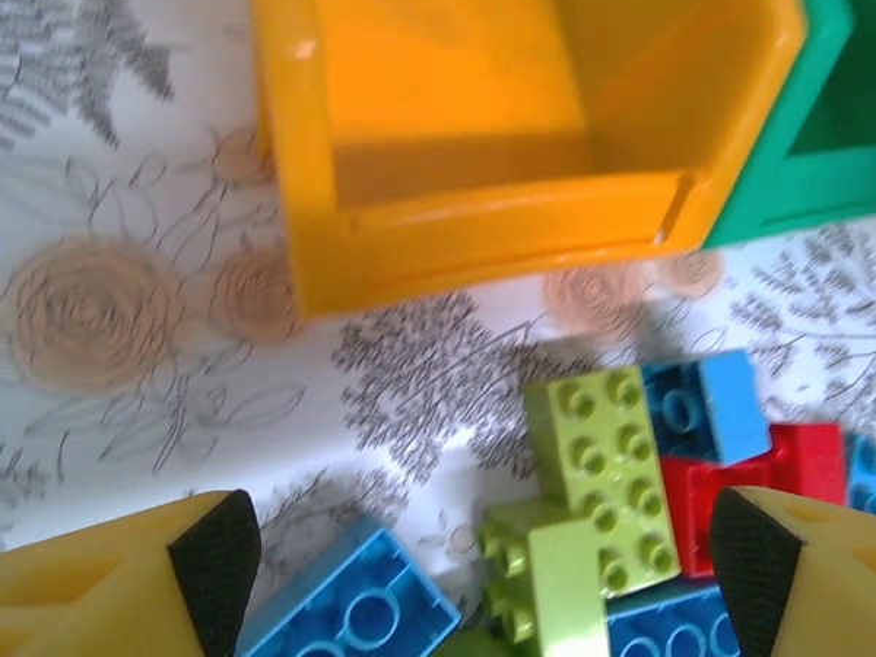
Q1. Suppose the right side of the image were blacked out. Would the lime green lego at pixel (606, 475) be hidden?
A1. Yes

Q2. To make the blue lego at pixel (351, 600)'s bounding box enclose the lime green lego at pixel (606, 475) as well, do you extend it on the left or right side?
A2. Right

